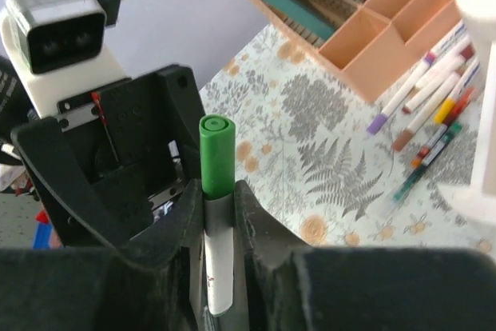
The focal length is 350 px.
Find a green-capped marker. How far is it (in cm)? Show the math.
Location: (216, 163)
Endpoints: (217, 114), (217, 198)
Span in the image = 198 - 114 = 84 px
Physical span ≈ 3.1 cm
Depth = focal length * physical span / span in the image = 350 * 3.1 / 84 = 12.9 cm
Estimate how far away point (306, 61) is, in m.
0.62
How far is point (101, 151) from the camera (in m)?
0.21
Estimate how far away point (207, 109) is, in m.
0.79
